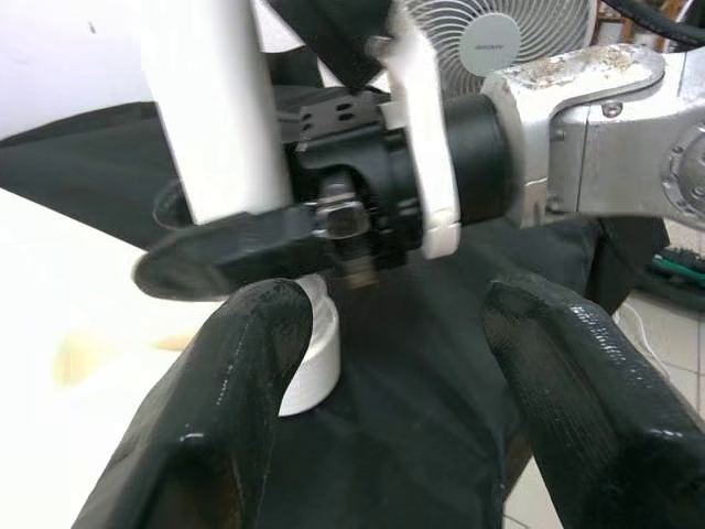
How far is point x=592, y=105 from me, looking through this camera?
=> 13.9 cm
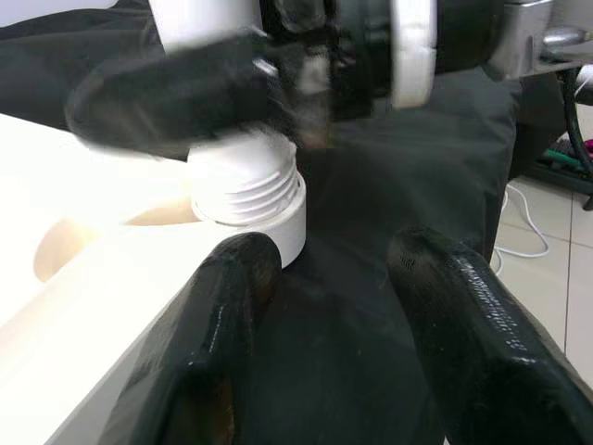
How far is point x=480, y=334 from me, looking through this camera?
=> 6.0 cm
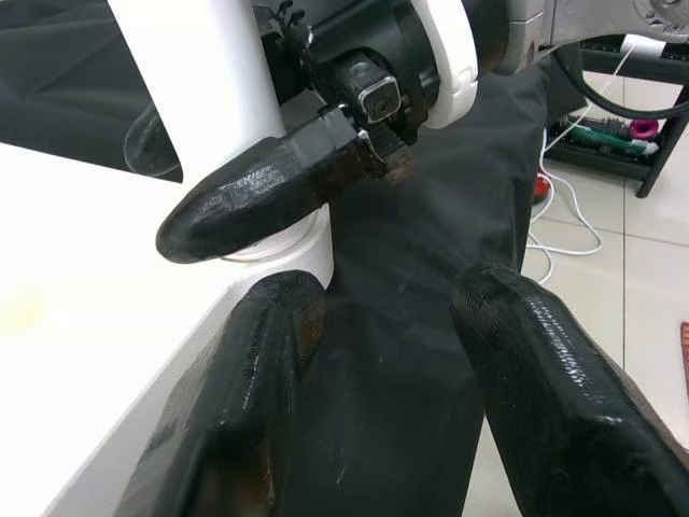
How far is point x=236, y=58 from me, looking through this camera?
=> 12.5 cm
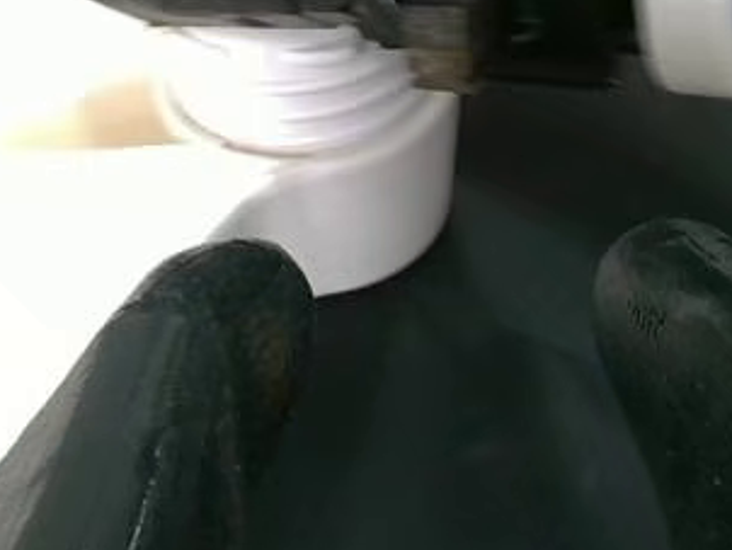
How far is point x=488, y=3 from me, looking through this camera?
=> 12.2 cm
